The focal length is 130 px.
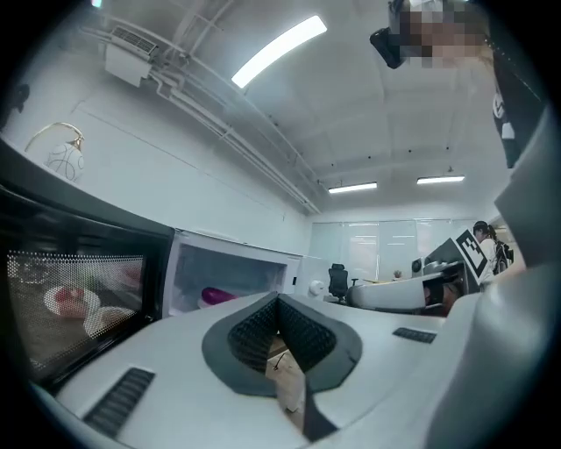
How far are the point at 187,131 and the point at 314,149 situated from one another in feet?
9.38

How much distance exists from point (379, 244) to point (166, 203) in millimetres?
4772

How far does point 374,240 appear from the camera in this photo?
3.25 metres

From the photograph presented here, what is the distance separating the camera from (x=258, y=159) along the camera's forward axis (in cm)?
251.5

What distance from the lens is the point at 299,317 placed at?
7.4cm

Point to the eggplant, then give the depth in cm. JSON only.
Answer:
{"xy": [217, 296], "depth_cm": 31.5}

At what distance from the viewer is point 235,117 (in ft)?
6.80

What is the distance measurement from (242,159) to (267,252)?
280.2 centimetres

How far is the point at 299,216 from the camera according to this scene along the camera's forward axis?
421.6 centimetres

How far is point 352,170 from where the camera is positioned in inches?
129.65

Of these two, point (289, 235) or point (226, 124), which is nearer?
point (226, 124)

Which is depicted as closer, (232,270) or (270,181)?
(232,270)

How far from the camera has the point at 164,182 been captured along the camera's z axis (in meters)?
1.55

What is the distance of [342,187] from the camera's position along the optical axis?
321.3 cm

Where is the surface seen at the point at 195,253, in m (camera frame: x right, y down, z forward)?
(-0.336, 0.120, 0.460)

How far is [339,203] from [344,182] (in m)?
0.72

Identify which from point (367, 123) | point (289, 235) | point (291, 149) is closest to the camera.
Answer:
point (367, 123)

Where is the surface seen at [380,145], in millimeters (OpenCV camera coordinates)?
(2407, -1885, 2451)
